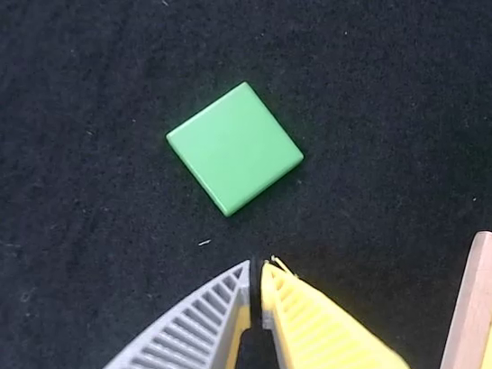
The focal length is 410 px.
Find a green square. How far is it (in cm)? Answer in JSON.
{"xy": [235, 147], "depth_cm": 14.4}
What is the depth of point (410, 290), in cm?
15.2
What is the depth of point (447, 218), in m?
0.16
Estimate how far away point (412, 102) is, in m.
0.16
